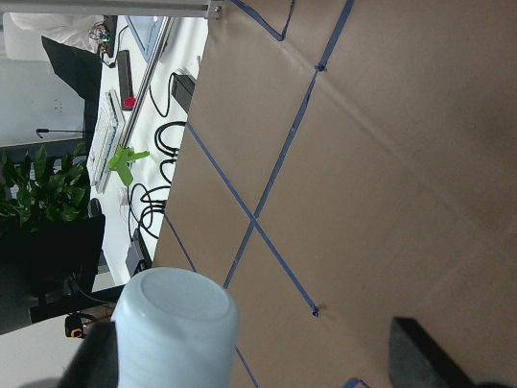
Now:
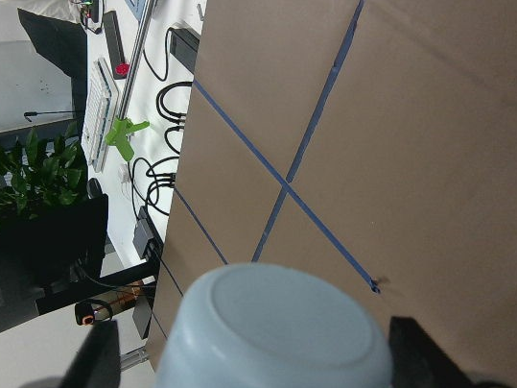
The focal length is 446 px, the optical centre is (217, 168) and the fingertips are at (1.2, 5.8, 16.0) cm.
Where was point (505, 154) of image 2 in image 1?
[407, 209]
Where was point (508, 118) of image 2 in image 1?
[409, 182]
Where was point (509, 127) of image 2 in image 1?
[409, 188]
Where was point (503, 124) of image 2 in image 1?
[405, 186]
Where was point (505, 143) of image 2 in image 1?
[406, 201]
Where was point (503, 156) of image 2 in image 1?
[405, 210]
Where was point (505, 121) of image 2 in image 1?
[407, 184]
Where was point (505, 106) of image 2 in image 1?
[406, 172]
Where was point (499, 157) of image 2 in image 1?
[403, 211]
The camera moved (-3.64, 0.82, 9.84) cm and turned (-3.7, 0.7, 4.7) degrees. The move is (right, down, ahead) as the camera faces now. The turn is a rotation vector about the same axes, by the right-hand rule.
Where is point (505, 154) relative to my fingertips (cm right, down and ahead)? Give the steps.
In image 1: (407, 209)
Lens distortion: small
Without the rotation = (407, 209) rotated by (3.7, -0.7, -4.7) degrees = (402, 165)
Shift in x = 402 - 505 = -103 px
Pixels from centre = 402 - 217 = 185 px
Depth = (focal length × move right - pixels from centre × move ahead) / shift = (446 × (-3.64) - 185 × 9.84) / (-103) = (-1623.44 - 1820.4) / (-103) = -3443.84 / (-103) = 33.4 cm
Right of the camera = (x - centre x) × depth / focal length = (505 - 217) × 33.4 / 446 = 21.6 cm
Down from the camera = (y - centre y) × depth / focal length = (154 - 168) × 33.4 / 446 = -1.0 cm
Offset = (right, down, depth) - fingertips = (21.6, -1.0, 33.4) - (1.2, 5.8, 16.0) = (20.4, -6.8, 17.4) cm
Between the fingers? no
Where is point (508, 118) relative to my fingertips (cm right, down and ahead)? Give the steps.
In image 1: (409, 182)
Lens distortion: small
Without the rotation = (409, 182) rotated by (3.7, -0.7, -4.7) degrees = (402, 138)
Shift in x = 402 - 508 = -106 px
Pixels from centre = 402 - 217 = 185 px
Depth = (focal length × move right - pixels from centre × move ahead) / shift = (446 × (-3.64) - 185 × 9.84) / (-106) = (-1623.44 - 1820.4) / (-106) = -3443.84 / (-106) = 32.5 cm
Right of the camera = (x - centre x) × depth / focal length = (508 - 217) × 32.5 / 446 = 21.2 cm
Down from the camera = (y - centre y) × depth / focal length = (118 - 168) × 32.5 / 446 = -3.6 cm
Offset = (right, down, depth) - fingertips = (21.2, -3.6, 32.5) - (1.2, 5.8, 16.0) = (20.0, -9.4, 16.5) cm
Between the fingers? no
